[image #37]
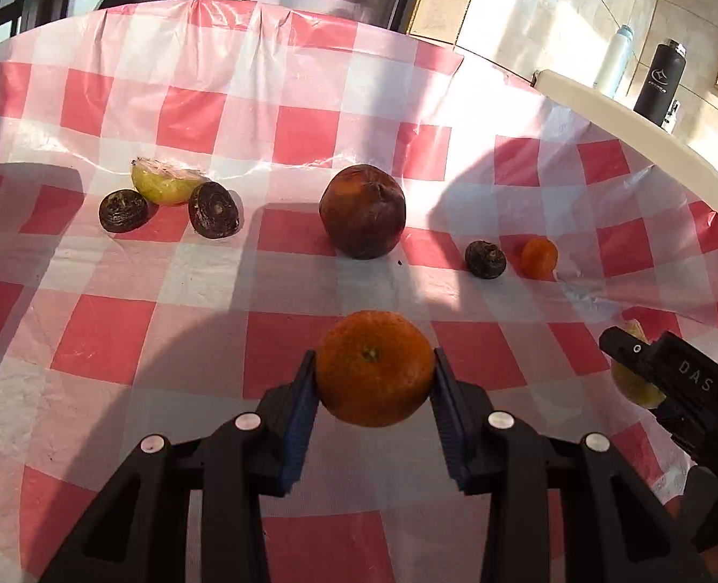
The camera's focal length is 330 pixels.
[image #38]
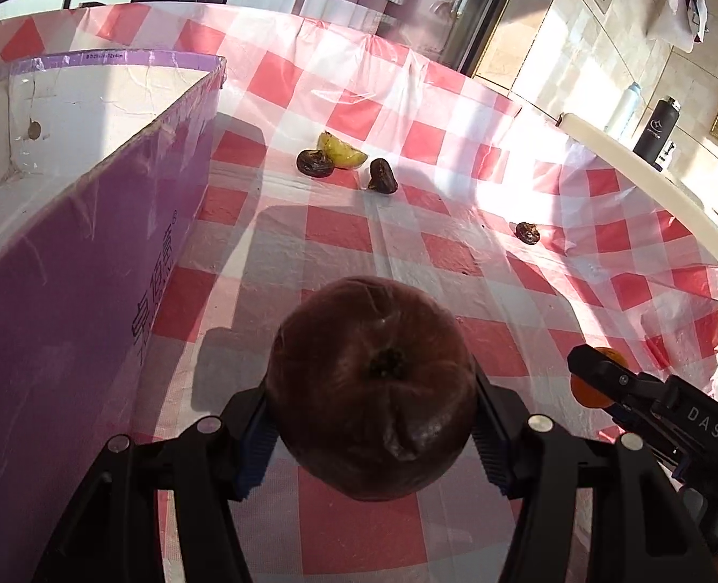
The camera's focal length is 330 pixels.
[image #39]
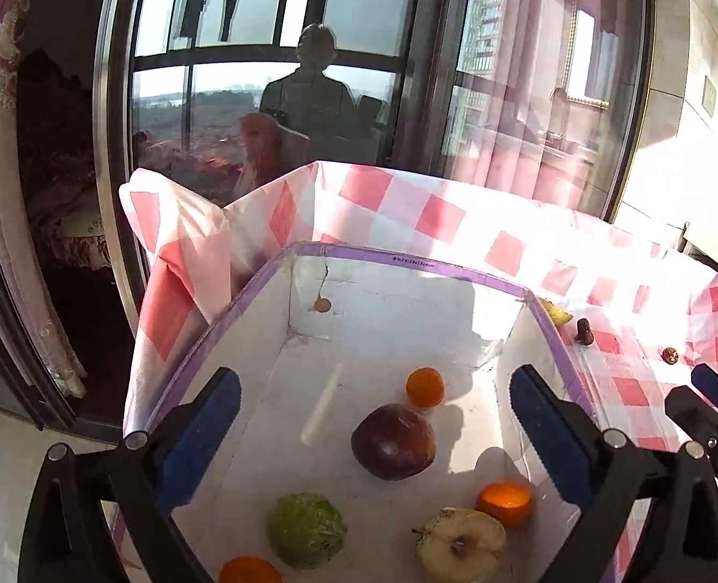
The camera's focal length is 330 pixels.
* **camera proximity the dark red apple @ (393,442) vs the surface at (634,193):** the dark red apple @ (393,442)
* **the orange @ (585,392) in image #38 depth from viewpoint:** 0.153 m
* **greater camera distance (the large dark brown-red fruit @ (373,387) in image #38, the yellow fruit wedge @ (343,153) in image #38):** the yellow fruit wedge
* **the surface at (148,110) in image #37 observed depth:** 0.207 m
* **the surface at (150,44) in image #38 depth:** 0.247 m
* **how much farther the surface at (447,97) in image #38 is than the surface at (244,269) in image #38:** 0.167 m
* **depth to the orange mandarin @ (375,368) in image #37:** 0.095 m
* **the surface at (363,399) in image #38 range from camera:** 0.070 m
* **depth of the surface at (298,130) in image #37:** 0.263 m
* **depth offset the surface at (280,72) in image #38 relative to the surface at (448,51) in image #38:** -0.242 m
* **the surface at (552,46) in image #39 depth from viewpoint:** 0.438 m
